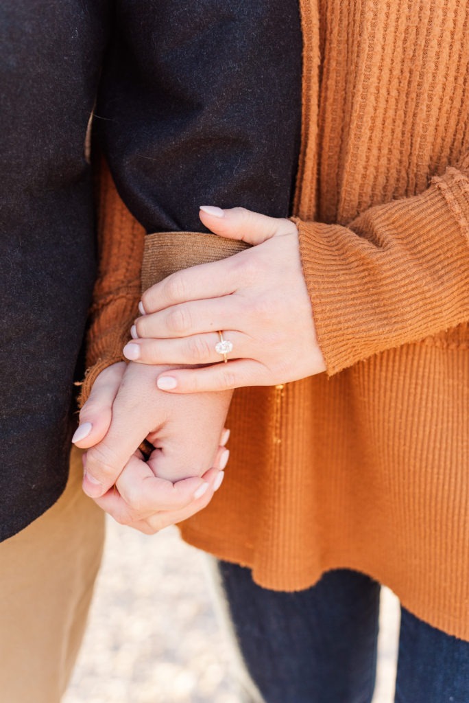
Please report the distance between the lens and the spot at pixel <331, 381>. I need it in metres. 0.907 metres
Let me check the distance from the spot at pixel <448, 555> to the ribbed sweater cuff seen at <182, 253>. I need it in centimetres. 34.0 centimetres
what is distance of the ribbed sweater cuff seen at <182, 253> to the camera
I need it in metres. 0.806 metres
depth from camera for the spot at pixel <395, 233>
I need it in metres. 0.794 metres
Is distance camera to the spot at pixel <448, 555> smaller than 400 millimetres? no
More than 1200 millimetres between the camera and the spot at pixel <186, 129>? no
